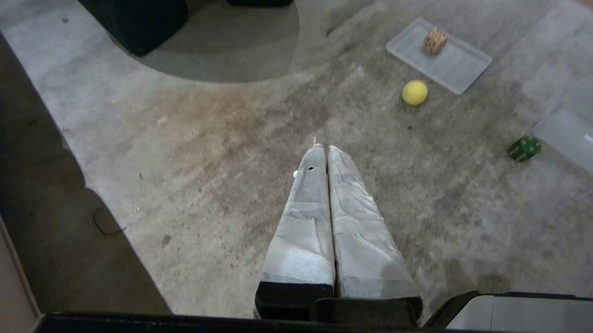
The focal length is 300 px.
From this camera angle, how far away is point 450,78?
2.863ft

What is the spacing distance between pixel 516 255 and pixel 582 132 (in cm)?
41.2

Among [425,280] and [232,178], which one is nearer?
[425,280]

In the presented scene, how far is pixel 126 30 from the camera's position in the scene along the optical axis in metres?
0.840

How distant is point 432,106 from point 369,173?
283mm

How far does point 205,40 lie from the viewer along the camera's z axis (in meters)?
0.969

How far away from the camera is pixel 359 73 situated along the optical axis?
0.891 m

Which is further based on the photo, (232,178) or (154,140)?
(154,140)

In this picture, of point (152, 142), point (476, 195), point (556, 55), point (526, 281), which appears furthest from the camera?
point (556, 55)

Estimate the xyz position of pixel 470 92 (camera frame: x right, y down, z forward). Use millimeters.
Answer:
(499, -224, 851)

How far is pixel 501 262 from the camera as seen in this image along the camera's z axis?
2.157ft

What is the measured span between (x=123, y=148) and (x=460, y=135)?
90.4 centimetres

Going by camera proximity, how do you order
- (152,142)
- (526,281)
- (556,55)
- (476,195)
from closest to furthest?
1. (526,281)
2. (476,195)
3. (152,142)
4. (556,55)

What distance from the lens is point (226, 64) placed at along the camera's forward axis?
922 mm

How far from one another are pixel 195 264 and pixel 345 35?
804 mm

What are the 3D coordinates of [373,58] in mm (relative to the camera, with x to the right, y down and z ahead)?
(235, -345, 916)

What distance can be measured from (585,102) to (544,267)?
1.677ft

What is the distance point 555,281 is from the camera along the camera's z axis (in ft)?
2.097

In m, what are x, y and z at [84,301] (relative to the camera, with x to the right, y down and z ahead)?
(-0.463, 0.285, 0.649)

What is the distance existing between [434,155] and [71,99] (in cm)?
105.0

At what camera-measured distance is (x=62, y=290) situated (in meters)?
0.659

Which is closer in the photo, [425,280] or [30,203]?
[425,280]

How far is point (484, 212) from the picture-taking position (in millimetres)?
705
